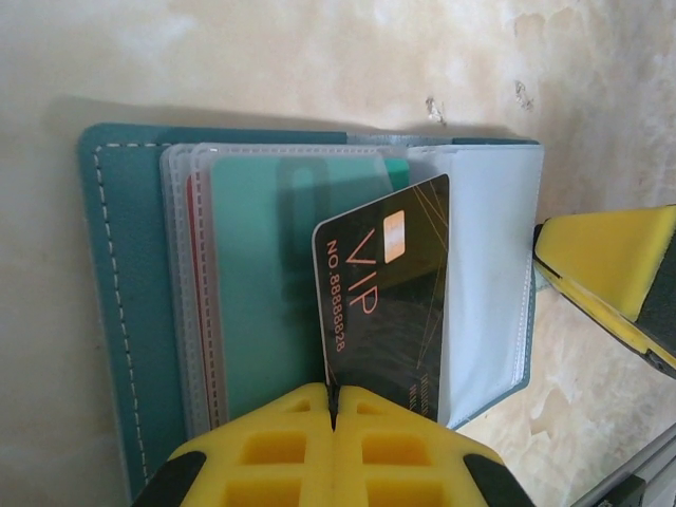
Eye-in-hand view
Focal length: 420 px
Depth to the point at (503, 344), please. Answer in cm. No need to be exact. Digits only. -> 16
Which of the open holder at (116, 317) and the black VIP card at (386, 296) is at the greater distance from the camera? -> black VIP card
Would you say the point at (359, 100) is behind the point at (146, 82), depth-wise, from the camera's view? -> Yes.
Distance from the black VIP card at (386, 296) to the point at (146, 82) in cm? No need to be exact. Digits only. -> 7
Which lies at a shorter distance from the camera: the point at (597, 27) or the point at (464, 62)? -> point at (464, 62)
Estimate the distance that separates the open holder at (116, 317) and the point at (464, 62). Answer in cm. No need to be exact. Digits only. -> 12
Of the point at (435, 352) and the point at (621, 377), which has the smaller depth? -> point at (435, 352)
I'd like to know the distance between the point at (621, 377) and the point at (435, 352). Answer in cm. No need to be exact. Digits only. -> 25
